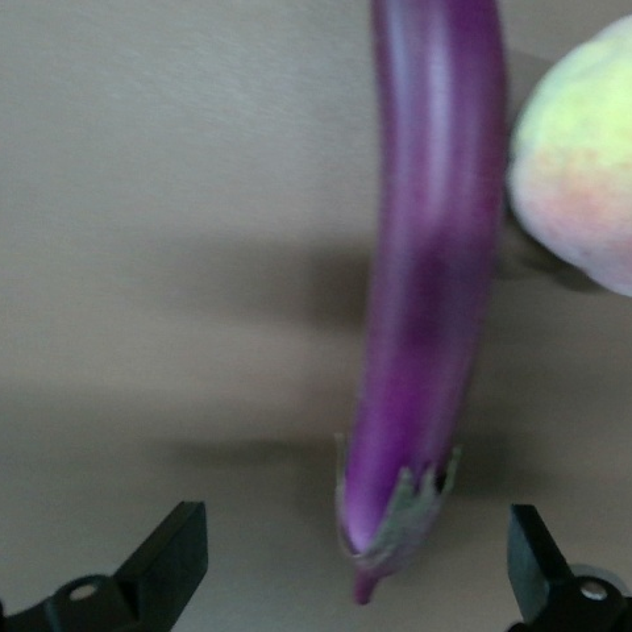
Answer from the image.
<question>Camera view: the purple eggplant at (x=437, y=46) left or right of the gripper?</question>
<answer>right</answer>
